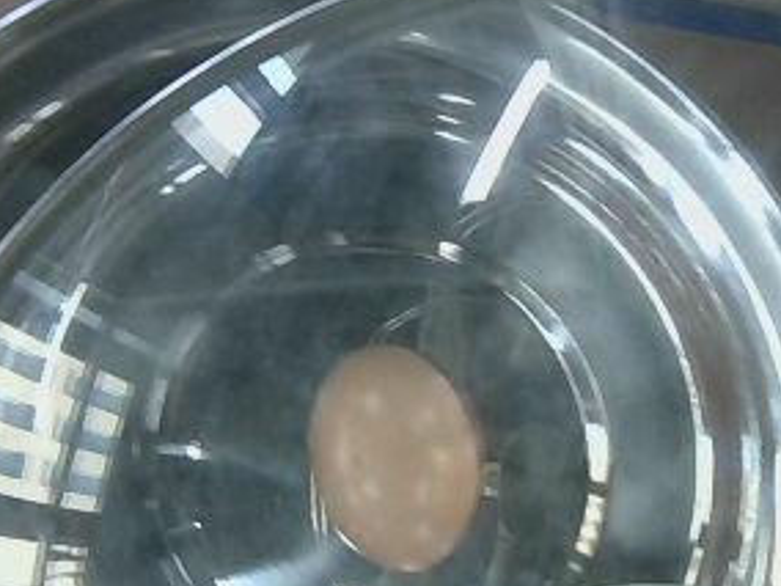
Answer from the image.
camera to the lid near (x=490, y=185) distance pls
That's 25.2 cm.

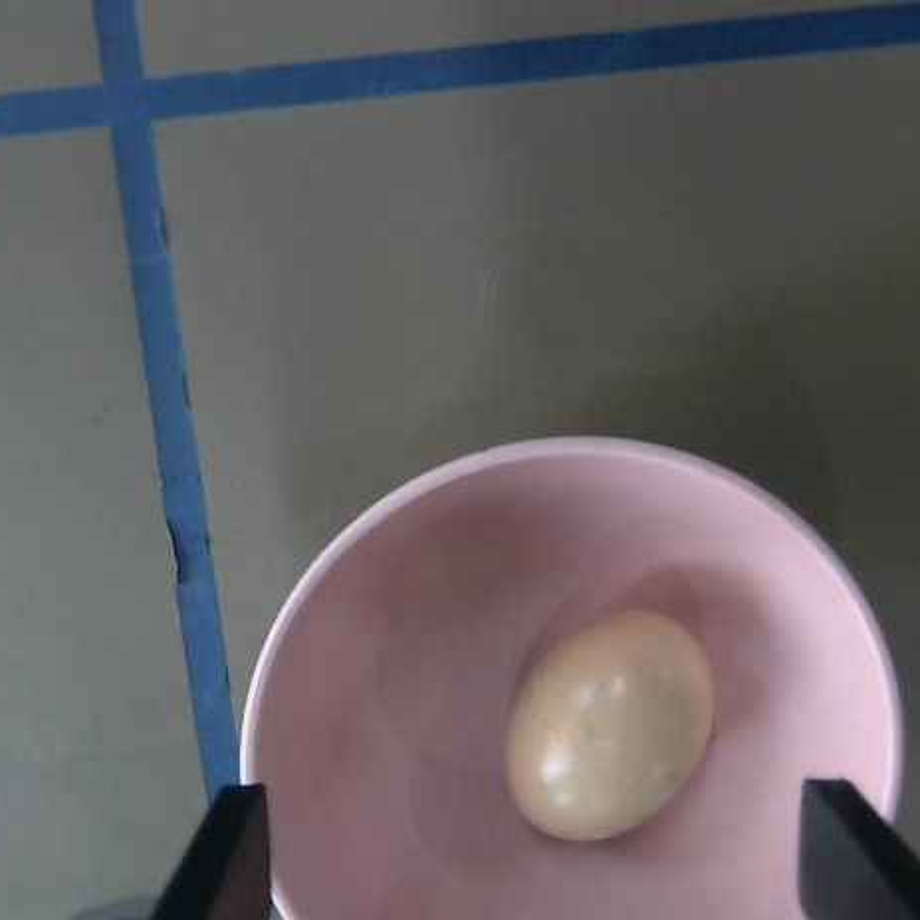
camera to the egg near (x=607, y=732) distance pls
That's 20.8 cm.

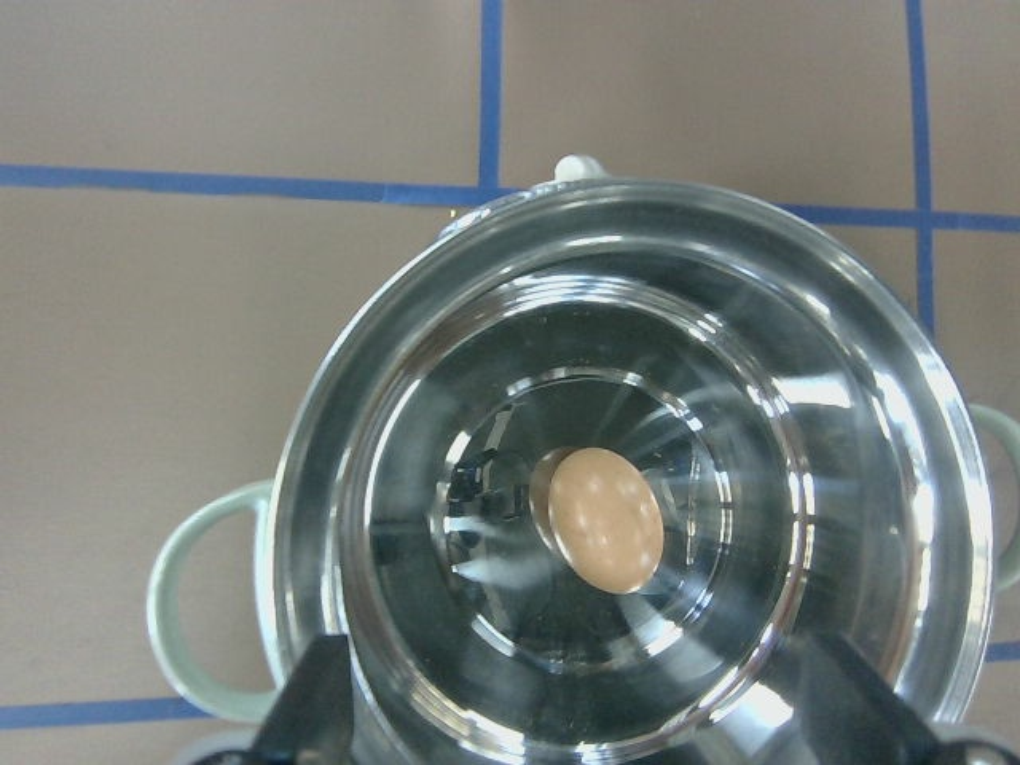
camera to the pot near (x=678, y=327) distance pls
That's 30.7 cm.

